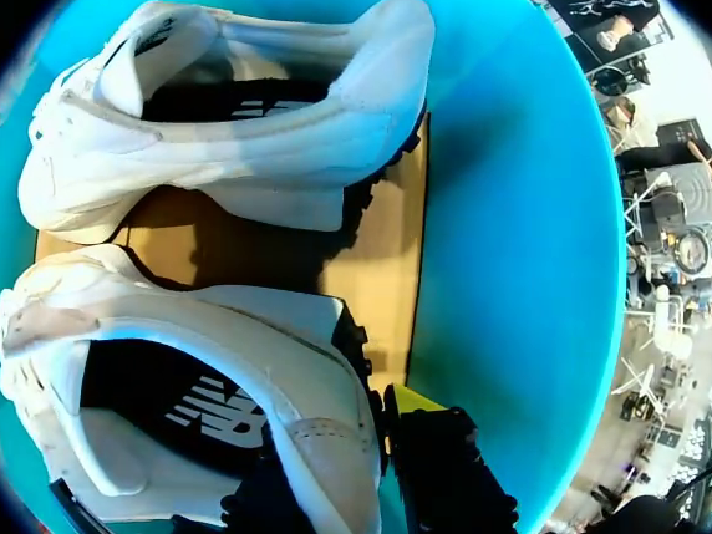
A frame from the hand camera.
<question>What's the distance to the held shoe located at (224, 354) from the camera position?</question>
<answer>It's roughly 2.8 inches from the lens.</answer>
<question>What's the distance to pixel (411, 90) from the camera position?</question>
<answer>It's roughly 2.6 inches from the lens.</answer>
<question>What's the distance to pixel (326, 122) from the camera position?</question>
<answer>It's roughly 2.8 inches from the lens.</answer>
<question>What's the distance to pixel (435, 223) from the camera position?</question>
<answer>It's roughly 6.6 inches from the lens.</answer>
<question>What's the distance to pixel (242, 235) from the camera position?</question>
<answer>It's roughly 6.0 inches from the lens.</answer>
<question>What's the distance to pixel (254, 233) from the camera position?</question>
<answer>It's roughly 6.1 inches from the lens.</answer>
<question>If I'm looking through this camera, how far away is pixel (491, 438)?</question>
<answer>Looks like 3.4 inches.</answer>
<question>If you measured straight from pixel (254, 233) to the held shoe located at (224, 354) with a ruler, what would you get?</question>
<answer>3.9 inches or so.</answer>
